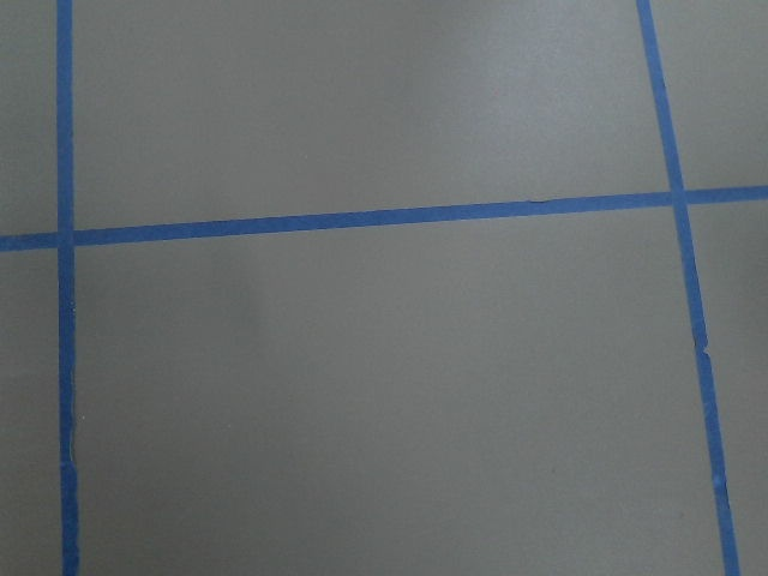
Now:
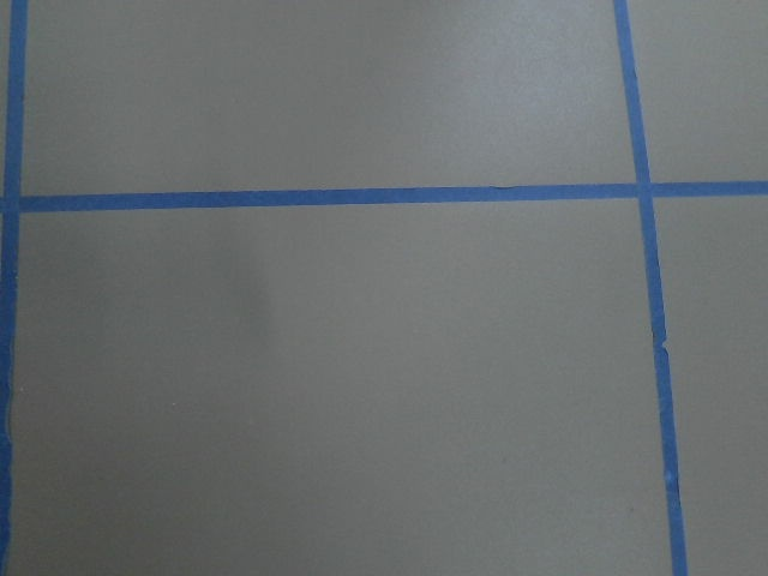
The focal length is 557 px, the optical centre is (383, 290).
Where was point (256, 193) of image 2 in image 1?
[299, 218]
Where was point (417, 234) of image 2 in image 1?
[456, 251]
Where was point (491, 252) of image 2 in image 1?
[530, 265]
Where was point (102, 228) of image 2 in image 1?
[153, 258]
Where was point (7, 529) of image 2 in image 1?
[74, 554]
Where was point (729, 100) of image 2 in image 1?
[758, 104]
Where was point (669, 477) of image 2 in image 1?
[716, 481]
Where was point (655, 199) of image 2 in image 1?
[690, 206]
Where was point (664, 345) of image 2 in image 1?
[705, 350]
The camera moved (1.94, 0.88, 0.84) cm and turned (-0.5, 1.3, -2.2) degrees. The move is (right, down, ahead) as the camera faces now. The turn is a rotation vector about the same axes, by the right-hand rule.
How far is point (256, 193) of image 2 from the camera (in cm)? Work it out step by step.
Match in image 1: (299, 218)
Lens distortion: small
Corrected for the turn = (299, 218) rotated by (0.5, -1.3, 2.2) degrees = (289, 209)
Shift in x = 289 - 256 = 33 px
Pixels from centre = 289 - 383 = -94 px
Depth = (focal length * move right - pixels from centre * move ahead) / shift = (557 * 1.94 - (-94) * 0.84) / 33 = (1080.58 - (-78.96)) / 33 = 1159.54 / 33 = 35.1 cm
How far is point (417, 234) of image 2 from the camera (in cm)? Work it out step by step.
Match in image 1: (456, 251)
Lens distortion: small
Corrected for the turn = (456, 251) rotated by (0.5, -1.3, 2.2) degrees = (445, 249)
Shift in x = 445 - 417 = 28 px
Pixels from centre = 445 - 383 = 62 px
Depth = (focal length * move right - pixels from centre * move ahead) / shift = (557 * 1.94 - 62 * 0.84) / 28 = (1080.58 - 52.08) / 28 = 1028.5 / 28 = 36.7 cm
